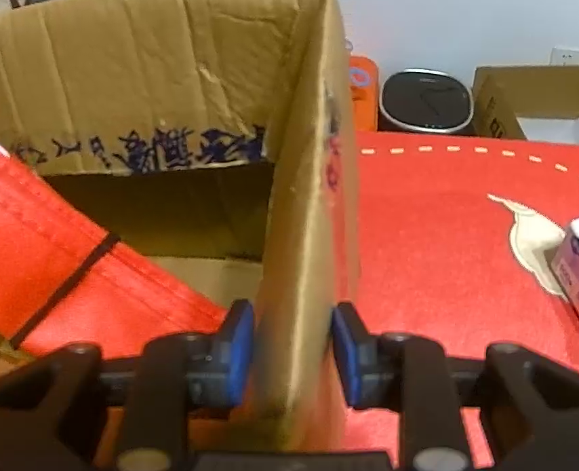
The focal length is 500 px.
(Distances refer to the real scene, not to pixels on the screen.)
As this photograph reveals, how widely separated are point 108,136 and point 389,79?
1.077 metres

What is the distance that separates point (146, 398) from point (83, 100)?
0.201 m

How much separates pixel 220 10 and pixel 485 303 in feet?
0.932

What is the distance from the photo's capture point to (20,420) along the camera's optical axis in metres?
0.063

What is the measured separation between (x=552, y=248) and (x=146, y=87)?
33.6cm

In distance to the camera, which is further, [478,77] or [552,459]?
[478,77]

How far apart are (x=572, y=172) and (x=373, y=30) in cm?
85.9

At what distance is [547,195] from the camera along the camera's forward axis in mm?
408

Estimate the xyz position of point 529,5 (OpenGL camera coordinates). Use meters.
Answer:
(0.574, 0.539, -1.004)

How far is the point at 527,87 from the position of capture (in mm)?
1142

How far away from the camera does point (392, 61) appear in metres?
1.221

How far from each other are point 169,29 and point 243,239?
0.144 m

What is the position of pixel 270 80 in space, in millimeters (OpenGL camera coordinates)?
(-8, 67, -211)

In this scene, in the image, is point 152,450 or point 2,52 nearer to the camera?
point 152,450

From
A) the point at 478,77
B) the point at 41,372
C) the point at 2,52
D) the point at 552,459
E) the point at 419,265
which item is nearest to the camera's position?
the point at 552,459

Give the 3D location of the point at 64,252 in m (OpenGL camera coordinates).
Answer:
(-0.104, -0.009, -0.215)

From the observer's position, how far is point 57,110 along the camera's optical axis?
0.238 meters

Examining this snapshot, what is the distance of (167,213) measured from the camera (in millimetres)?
294

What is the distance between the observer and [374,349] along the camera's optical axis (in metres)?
0.103

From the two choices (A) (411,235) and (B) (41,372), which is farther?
(A) (411,235)

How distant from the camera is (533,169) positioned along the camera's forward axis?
42.8 centimetres

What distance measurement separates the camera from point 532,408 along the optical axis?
0.220ft

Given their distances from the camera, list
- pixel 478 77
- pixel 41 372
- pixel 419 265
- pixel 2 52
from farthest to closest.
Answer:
pixel 478 77
pixel 419 265
pixel 2 52
pixel 41 372
